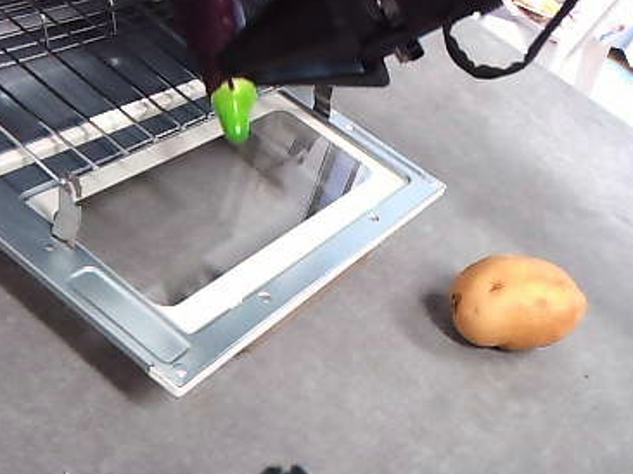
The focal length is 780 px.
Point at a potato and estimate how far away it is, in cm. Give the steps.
Position in the image: (514, 303)
Edges: (452, 301), (585, 301)
Apparent size = 585 − 452 = 133 px
Real size ≈ 8.9 cm
Depth = focal length × real size ÷ apparent size = 780 × 8.9 ÷ 133 = 52.2 cm
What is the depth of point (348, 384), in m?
0.470
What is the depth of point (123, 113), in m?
0.467
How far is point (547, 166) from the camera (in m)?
0.734
